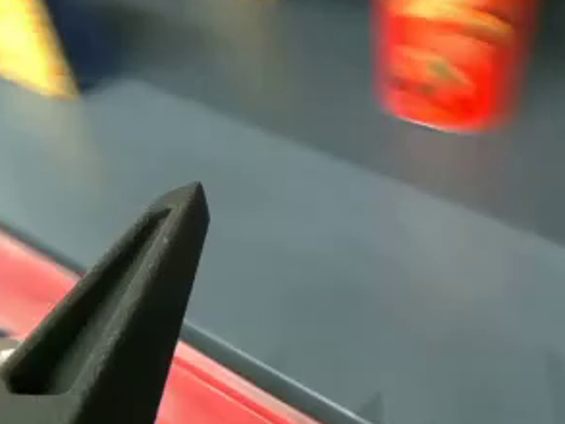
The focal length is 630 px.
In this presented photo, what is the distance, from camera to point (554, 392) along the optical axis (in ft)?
0.78

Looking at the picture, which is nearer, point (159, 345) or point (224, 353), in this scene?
point (159, 345)

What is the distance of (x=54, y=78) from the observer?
1.292 ft

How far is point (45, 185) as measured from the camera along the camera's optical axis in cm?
35.9

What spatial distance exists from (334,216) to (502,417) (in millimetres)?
130

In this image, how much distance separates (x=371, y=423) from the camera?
246mm

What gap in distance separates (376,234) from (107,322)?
0.23 metres

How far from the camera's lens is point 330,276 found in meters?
0.30

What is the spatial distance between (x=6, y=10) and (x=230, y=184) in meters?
0.15

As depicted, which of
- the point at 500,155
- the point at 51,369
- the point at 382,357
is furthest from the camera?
the point at 500,155

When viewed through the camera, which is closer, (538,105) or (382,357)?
(382,357)

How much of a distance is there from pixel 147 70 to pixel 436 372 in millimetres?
266

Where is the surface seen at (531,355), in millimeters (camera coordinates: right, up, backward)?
(104, -61, -252)

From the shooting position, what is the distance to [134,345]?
3.75 inches

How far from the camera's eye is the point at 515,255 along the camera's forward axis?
0.29 meters

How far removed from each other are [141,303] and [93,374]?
0.01m

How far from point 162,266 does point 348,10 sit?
1.196 ft

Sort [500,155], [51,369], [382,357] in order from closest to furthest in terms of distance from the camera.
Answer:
[51,369] → [382,357] → [500,155]

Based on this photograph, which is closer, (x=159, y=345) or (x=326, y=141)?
(x=159, y=345)

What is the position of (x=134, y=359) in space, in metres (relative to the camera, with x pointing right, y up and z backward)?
(-0.020, -0.021, -0.095)

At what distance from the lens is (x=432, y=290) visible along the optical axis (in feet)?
0.94

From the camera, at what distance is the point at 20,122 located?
1.302 feet

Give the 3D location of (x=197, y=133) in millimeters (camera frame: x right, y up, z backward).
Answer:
(-45, 44, -370)
